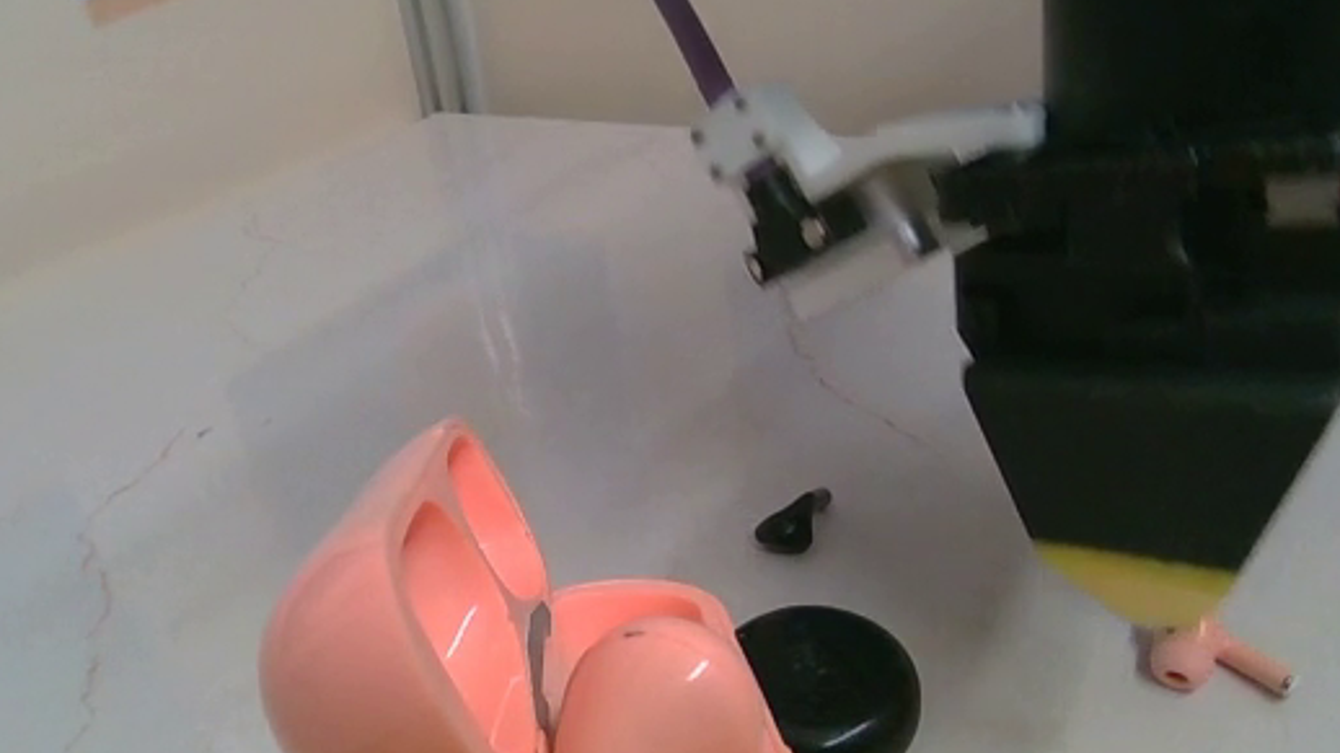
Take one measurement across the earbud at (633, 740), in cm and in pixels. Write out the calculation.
Real span: about 1.4 cm
Endpoints: (554, 740), (761, 740)
Apparent span = 761 - 554 = 207 px
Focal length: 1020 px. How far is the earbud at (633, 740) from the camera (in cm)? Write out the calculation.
Distance from the camera = focal length * real span / apparent span = 1020 * 1.4 / 207 = 6.9 cm
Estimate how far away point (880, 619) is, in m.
0.270
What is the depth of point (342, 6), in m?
0.731
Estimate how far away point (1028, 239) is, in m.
0.179
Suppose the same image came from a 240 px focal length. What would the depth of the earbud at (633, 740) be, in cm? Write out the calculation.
Distance from the camera = focal length * real span / apparent span = 240 * 1.4 / 207 = 1.6 cm
